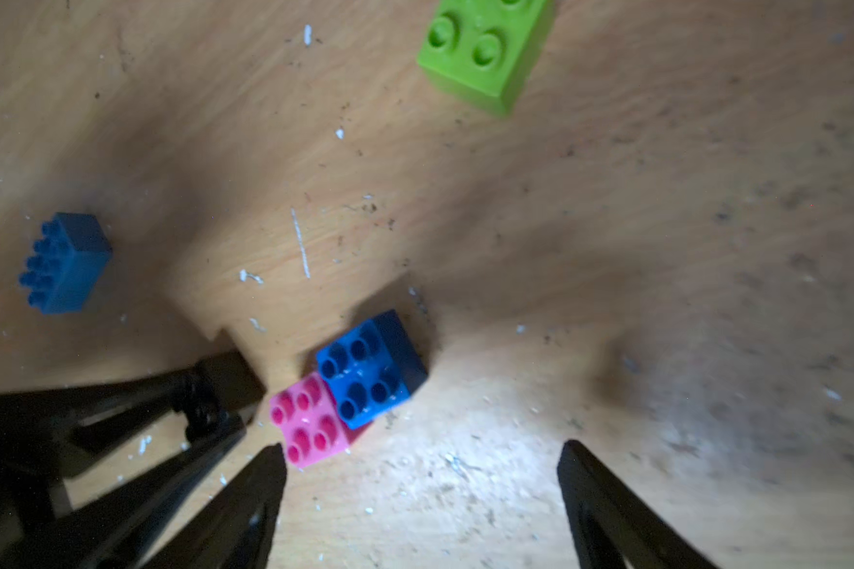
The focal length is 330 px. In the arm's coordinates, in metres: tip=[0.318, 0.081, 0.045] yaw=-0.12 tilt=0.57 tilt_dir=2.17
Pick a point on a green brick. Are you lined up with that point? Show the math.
Green brick: at (490, 26)
Going straight down, the gripper lands at: (451, 406)
Offset right in the image ≈ 0.018 m
Offset up in the image ≈ 0.120 m
Image right, in the arm's axes = (cos(yaw), sin(yaw)) = (cos(-0.12), sin(-0.12)) = (0.993, -0.120)
Image up, in the arm's axes = (-sin(yaw), cos(yaw)) = (0.120, 0.993)
Move = offset right * image right + offset up * image up = 0.018 * (0.993, -0.120) + 0.120 * (0.120, 0.993) = (0.032, 0.117) m
Goal = tip + move = (0.318, 0.081) + (0.032, 0.117) = (0.350, 0.198) m
Length of the move = sqrt(0.032^2 + 0.117^2) = 0.121 m
Lined up (within 0.02 m)? 0.121 >= 0.02, so no
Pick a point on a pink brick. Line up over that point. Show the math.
Pink brick: at (302, 408)
Going straight down, the gripper lands at: (451, 406)
Offset right in the image ≈ -0.059 m
Offset up in the image ≈ -0.004 m
Image right, in the arm's axes = (cos(yaw), sin(yaw)) = (cos(-0.12), sin(-0.12)) = (0.993, -0.120)
Image up, in the arm's axes = (-sin(yaw), cos(yaw)) = (0.120, 0.993)
Move = offset right * image right + offset up * image up = -0.059 * (0.993, -0.120) + (-0.004) * (0.120, 0.993) = (-0.059, 0.003) m
Goal = tip + move = (0.318, 0.081) + (-0.059, 0.003) = (0.259, 0.084) m
Length of the move = sqrt((-0.059)^2 + 0.003^2) = 0.059 m
Lined up already (within 0.02 m)? 0.059 >= 0.02, so no
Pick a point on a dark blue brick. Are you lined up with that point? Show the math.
Dark blue brick: at (373, 371)
Going straight down, the gripper lands at: (451, 406)
Offset right in the image ≈ -0.024 m
Offset up in the image ≈ 0.015 m
Image right, in the arm's axes = (cos(yaw), sin(yaw)) = (cos(-0.12), sin(-0.12)) = (0.993, -0.120)
Image up, in the arm's axes = (-sin(yaw), cos(yaw)) = (0.120, 0.993)
Move = offset right * image right + offset up * image up = -0.024 * (0.993, -0.120) + 0.015 * (0.120, 0.993) = (-0.022, 0.018) m
Goal = tip + move = (0.318, 0.081) + (-0.022, 0.018) = (0.296, 0.099) m
Length of the move = sqrt((-0.022)^2 + 0.018^2) = 0.028 m
Lined up (within 0.02 m)? 0.028 >= 0.02, so no
